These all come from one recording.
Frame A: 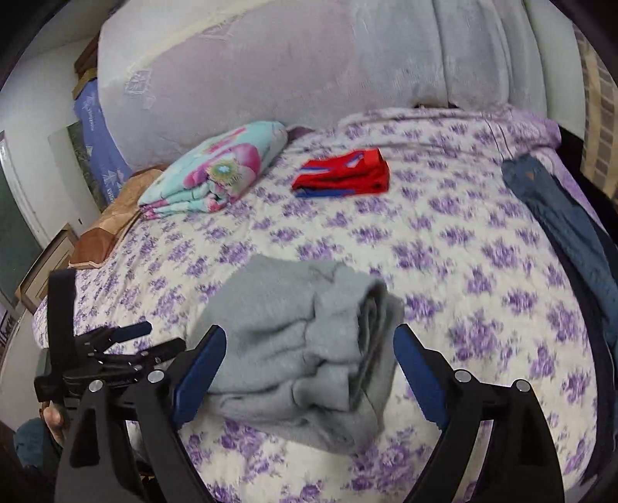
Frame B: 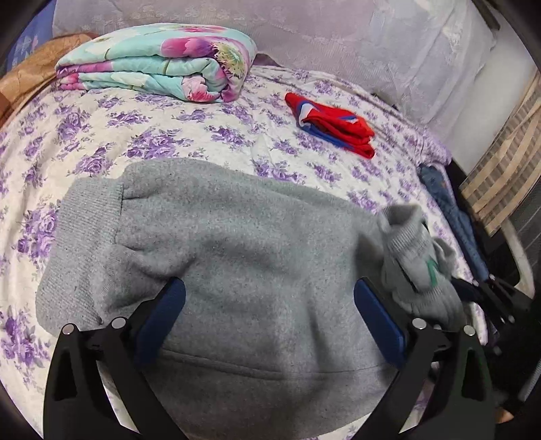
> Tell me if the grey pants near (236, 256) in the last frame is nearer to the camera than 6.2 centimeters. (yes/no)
no
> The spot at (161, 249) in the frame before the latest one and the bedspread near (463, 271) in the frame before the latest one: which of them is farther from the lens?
the spot at (161, 249) in the frame before the latest one
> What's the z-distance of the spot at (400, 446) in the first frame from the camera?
16.4 centimeters
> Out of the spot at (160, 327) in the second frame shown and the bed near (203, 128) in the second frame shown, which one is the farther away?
the bed near (203, 128) in the second frame shown
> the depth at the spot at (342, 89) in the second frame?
58.8 centimeters
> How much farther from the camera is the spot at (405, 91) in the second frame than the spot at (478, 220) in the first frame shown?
22.0 centimeters
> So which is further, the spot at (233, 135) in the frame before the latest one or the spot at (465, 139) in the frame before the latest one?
the spot at (233, 135) in the frame before the latest one
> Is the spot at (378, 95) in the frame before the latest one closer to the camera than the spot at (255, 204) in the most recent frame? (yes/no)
no
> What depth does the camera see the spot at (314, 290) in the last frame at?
16.2 centimeters
